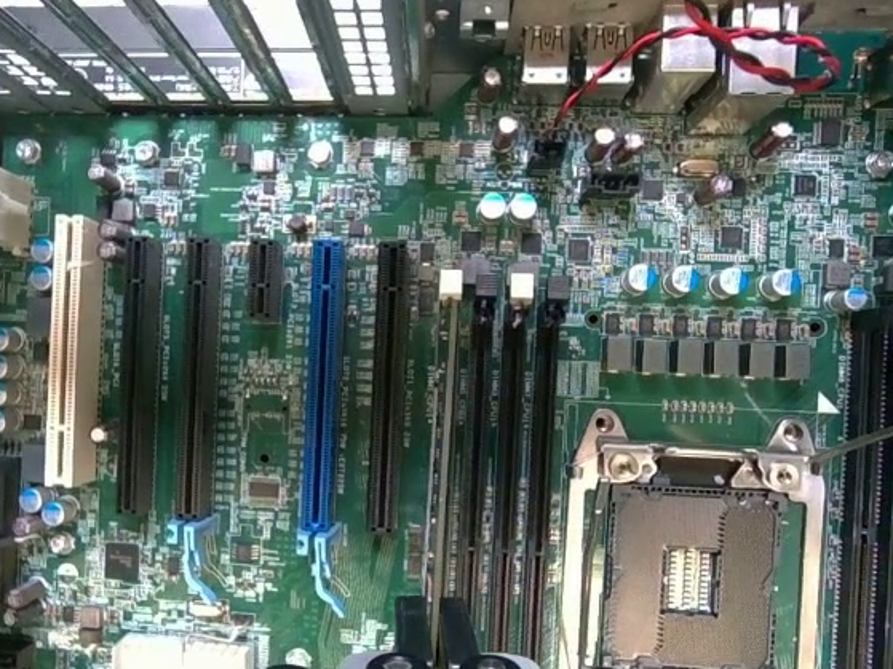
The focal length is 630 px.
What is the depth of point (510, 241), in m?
0.199
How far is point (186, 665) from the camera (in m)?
0.201
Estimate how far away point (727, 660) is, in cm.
19.2
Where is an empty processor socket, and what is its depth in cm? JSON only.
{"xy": [694, 572], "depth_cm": 19.3}
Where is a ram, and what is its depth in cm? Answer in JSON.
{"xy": [435, 470], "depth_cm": 20.0}
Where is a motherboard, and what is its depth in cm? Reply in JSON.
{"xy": [269, 198], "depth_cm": 20.6}
